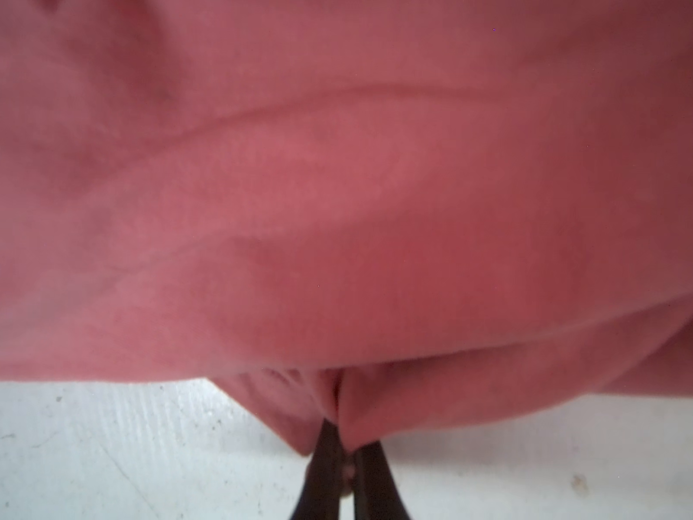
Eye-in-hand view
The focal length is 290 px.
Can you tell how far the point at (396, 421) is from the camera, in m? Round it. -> 0.09m
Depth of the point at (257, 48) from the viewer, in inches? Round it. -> 3in
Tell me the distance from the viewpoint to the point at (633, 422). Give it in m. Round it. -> 0.09m
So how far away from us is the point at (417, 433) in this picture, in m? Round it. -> 0.10m
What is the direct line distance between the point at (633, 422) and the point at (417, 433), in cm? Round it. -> 7cm
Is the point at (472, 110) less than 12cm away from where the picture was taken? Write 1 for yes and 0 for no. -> 1
